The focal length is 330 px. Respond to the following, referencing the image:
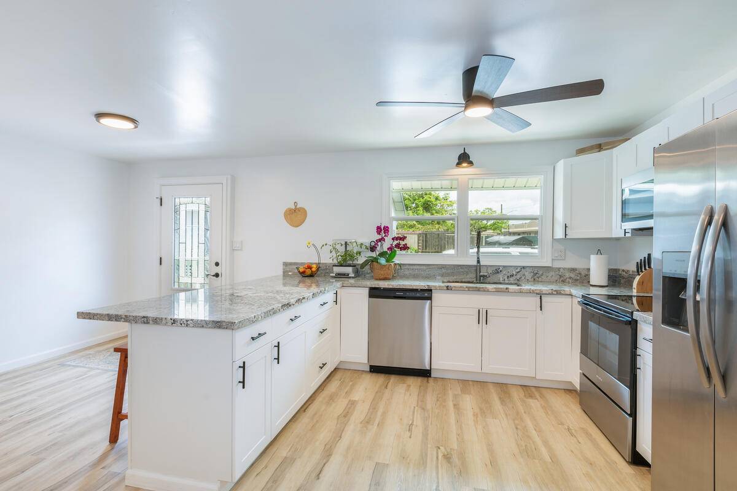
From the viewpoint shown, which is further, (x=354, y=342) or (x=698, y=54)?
(x=354, y=342)

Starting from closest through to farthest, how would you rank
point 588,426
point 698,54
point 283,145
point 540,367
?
1. point 698,54
2. point 588,426
3. point 540,367
4. point 283,145

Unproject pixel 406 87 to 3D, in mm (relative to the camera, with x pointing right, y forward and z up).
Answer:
(260, 2258, 1073)

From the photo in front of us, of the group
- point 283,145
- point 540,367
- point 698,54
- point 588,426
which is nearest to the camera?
point 698,54

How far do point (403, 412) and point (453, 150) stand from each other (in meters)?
2.68

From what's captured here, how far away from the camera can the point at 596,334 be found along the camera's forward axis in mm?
2357

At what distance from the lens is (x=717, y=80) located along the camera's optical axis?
6.97ft

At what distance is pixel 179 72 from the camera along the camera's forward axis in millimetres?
2086

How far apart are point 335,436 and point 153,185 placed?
13.4ft

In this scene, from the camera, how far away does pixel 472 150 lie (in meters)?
3.64

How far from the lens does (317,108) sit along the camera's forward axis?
2.66m

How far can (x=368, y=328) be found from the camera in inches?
128

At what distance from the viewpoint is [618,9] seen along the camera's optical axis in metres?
1.49

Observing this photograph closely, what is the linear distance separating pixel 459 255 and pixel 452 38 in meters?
2.37

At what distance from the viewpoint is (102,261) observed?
4.23m

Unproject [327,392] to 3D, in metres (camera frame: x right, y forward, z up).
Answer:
(-0.35, 2.84, -1.25)

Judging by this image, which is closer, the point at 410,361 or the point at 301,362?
the point at 301,362

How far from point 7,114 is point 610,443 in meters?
5.18

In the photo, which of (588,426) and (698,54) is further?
(588,426)

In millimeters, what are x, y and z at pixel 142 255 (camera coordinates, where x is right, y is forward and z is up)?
(-3054, 4492, -137)

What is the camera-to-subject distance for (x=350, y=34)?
169 cm

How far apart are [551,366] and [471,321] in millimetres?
757

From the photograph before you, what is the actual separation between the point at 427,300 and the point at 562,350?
3.98ft
